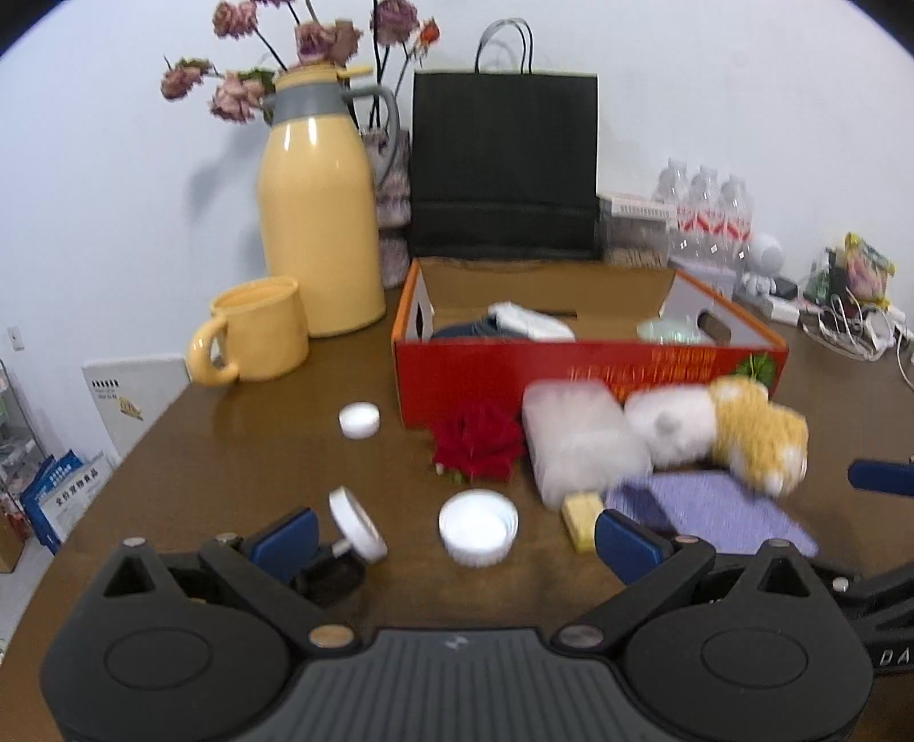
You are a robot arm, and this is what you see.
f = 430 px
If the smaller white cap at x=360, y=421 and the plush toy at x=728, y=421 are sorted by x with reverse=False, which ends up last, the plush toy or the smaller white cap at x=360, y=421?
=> the plush toy
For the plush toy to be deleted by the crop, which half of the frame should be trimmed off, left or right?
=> right
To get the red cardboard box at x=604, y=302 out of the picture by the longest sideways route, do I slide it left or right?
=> left
